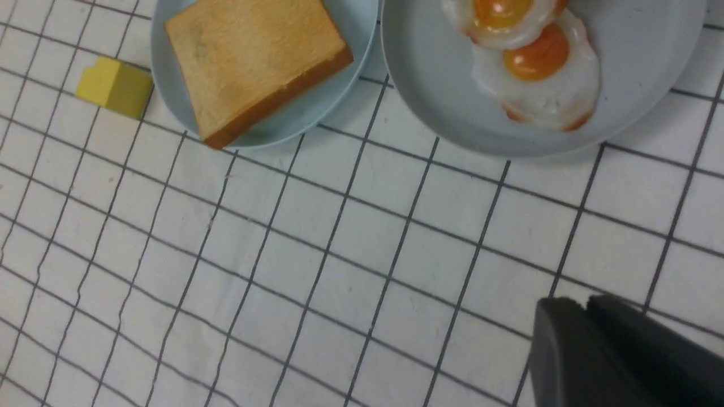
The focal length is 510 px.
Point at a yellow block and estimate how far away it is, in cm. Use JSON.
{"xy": [114, 85], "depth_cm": 39.3}
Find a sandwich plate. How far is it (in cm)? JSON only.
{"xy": [315, 103], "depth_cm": 36.6}
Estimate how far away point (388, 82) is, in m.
0.354
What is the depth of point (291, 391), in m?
0.350
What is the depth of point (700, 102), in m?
0.291
